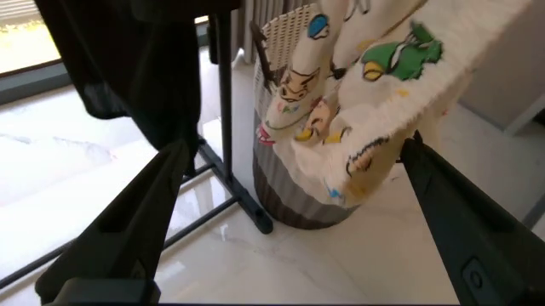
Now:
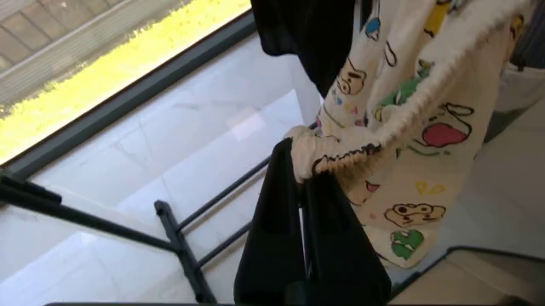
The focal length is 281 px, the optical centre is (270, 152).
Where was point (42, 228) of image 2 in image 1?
out of view
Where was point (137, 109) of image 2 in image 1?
out of view
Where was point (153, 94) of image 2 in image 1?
out of view
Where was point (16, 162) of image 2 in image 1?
out of view
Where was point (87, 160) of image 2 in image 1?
out of view
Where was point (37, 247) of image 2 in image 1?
out of view
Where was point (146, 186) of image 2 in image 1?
out of view
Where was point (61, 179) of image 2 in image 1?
out of view
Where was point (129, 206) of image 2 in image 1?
out of view
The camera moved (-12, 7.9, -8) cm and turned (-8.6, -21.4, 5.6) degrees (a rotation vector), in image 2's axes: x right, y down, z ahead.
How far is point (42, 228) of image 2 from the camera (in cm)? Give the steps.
Same point in image 1: out of view, so can't triangulate
Estimated depth ≈ 80.9 cm
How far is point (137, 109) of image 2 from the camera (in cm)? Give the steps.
Same point in image 1: out of view, so can't triangulate
Estimated depth ≈ 94.6 cm
